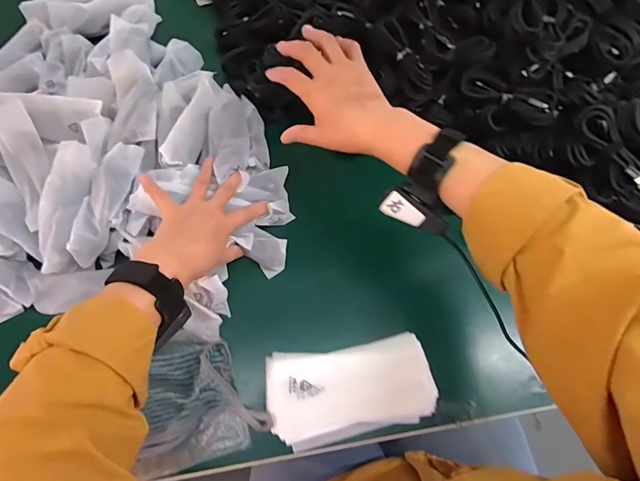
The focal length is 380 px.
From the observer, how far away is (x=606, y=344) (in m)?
0.27

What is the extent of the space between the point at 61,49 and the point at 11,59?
0.07m

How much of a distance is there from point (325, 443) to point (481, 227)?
27.2 cm

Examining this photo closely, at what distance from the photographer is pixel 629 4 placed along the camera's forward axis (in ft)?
1.66

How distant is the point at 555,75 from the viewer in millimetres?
493

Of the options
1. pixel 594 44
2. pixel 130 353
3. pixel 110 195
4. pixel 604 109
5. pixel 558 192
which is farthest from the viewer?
pixel 594 44

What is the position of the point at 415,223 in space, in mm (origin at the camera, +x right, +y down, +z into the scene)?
(94, -17, 393)

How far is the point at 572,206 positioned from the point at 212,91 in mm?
412

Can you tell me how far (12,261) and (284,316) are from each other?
13.43 inches

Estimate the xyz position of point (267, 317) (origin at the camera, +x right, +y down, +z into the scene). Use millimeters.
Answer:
(-76, 110, 523)

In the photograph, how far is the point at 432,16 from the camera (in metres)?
0.50

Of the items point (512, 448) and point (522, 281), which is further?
point (512, 448)

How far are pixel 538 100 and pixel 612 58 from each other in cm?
11.7

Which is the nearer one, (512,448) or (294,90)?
(294,90)

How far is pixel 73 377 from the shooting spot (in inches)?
8.87

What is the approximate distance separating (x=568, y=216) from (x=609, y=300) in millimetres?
70

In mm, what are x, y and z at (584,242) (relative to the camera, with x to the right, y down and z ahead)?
(188, 2, 293)

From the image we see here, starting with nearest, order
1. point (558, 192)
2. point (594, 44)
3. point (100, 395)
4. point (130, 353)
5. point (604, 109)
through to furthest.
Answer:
point (100, 395), point (130, 353), point (558, 192), point (604, 109), point (594, 44)

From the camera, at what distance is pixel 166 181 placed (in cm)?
43.2

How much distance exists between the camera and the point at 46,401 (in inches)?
8.14

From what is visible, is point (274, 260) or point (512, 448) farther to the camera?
point (512, 448)

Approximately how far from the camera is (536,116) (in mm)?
488

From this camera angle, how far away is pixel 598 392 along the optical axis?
0.894 ft
